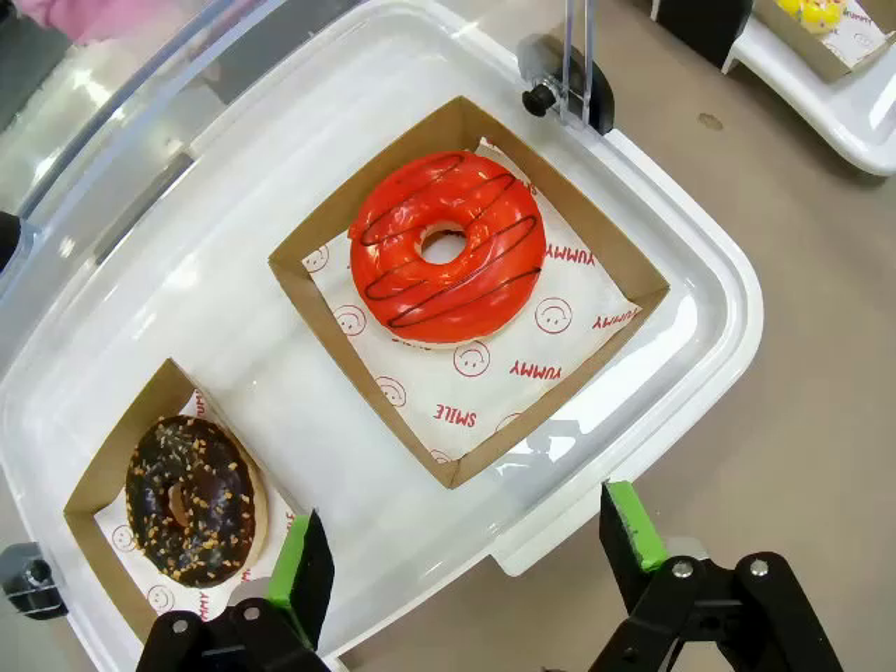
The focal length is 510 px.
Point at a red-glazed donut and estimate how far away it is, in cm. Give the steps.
Pixel: (462, 300)
Opposite edges: (359, 293), (535, 205)
Size in the image = sqrt((535 - 359)^2 + (293 - 205)^2) = 197 px
True size: about 8.9 cm
Depth = focal length * true size / size in the image = 510 * 8.9 / 197 = 23.0 cm
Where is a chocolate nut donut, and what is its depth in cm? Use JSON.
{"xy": [193, 496], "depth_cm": 21.7}
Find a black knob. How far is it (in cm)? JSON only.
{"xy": [539, 98], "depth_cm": 21.0}
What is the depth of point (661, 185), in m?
0.220
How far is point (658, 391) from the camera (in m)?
0.220
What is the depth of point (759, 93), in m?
0.246
